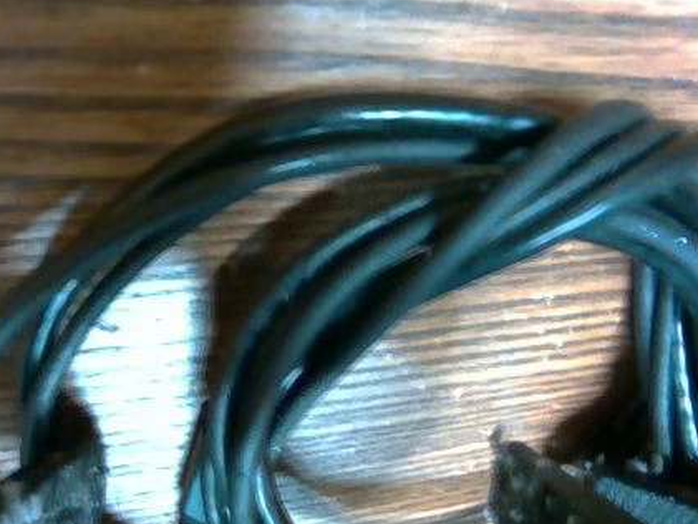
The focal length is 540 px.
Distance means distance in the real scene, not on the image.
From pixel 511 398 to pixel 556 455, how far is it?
0.03 m

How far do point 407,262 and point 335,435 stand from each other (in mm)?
47

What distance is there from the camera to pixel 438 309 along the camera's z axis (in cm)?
10.0

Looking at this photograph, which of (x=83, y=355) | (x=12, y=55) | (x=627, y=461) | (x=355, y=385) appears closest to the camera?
(x=12, y=55)

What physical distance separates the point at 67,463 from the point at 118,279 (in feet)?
0.11

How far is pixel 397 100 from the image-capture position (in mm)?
74

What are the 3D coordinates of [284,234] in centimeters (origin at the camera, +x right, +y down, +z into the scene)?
(-1.0, -0.4, 8.2)

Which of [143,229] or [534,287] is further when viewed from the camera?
[534,287]

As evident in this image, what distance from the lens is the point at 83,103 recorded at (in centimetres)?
6.3

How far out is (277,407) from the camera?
0.09 meters

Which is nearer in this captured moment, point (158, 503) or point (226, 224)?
point (226, 224)

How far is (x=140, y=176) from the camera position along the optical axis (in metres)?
0.07

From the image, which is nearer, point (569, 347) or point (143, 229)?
point (143, 229)

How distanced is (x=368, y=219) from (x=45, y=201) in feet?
0.14

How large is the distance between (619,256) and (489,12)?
0.06 m

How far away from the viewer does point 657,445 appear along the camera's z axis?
4.86 inches

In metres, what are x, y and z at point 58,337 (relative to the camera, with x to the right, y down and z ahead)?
(-0.042, 0.011, 0.074)

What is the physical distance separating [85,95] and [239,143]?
0.02 m

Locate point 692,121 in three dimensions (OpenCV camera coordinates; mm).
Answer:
(57, -23, 95)

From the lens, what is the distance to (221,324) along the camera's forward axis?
86 millimetres

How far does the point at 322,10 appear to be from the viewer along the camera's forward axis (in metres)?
0.07

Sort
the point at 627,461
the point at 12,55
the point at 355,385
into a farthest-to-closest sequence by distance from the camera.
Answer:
the point at 627,461, the point at 355,385, the point at 12,55

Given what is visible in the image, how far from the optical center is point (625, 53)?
0.08m
